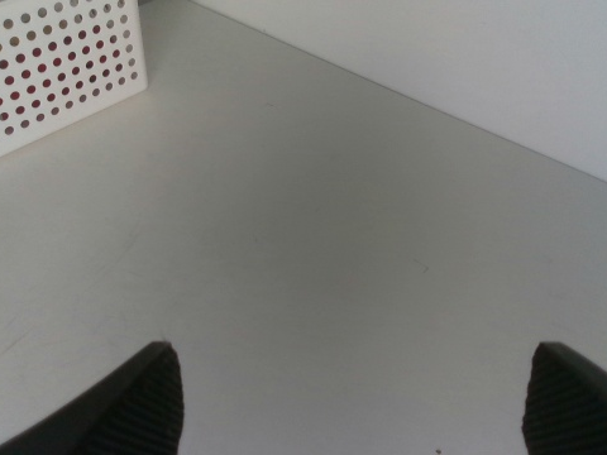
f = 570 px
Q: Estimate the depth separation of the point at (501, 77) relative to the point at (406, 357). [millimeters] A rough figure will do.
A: 170 millimetres
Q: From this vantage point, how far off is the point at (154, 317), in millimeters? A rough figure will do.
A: 446 millimetres
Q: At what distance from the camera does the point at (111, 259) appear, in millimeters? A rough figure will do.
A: 488 millimetres
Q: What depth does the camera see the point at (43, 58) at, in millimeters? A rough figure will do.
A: 546 millimetres
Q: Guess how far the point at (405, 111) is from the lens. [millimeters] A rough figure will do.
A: 651 millimetres
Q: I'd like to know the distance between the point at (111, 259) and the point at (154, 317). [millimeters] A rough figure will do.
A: 75 millimetres
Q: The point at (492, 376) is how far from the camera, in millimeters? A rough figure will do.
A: 412 millimetres
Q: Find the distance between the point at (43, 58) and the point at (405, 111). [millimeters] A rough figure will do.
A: 374 millimetres
